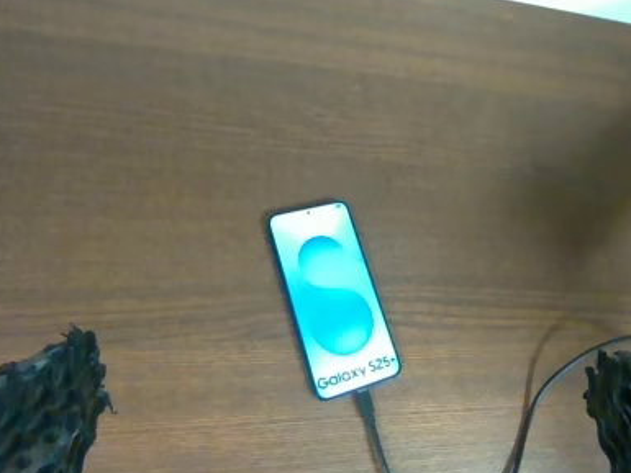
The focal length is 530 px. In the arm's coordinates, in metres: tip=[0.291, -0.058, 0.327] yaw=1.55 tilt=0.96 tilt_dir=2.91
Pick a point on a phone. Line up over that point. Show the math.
Phone: pixel (328, 283)
Where the gripper would land: (218, 437)
Gap right in the picture ≈ 0.077 m
Gap up in the picture ≈ 0.121 m
Picture right, in the arm's axes = (cos(yaw), sin(yaw)) = (cos(1.55), sin(1.55)) = (0.021, 1.000)
Picture up, in the arm's axes = (-sin(yaw), cos(yaw)) = (-1.000, 0.021)
Move = gap right * picture right + gap up * picture up = 0.077 * (0.021, 1.000) + 0.121 * (-1.000, 0.021) = (-0.119, 0.080) m
Goal = tip + move = (0.291, -0.058) + (-0.119, 0.080) = (0.172, 0.022) m
Length of the move = sqrt((-0.119)^2 + 0.080^2) = 0.143 m
Lined up already (within 0.02 m)? 0.143 >= 0.02, so no
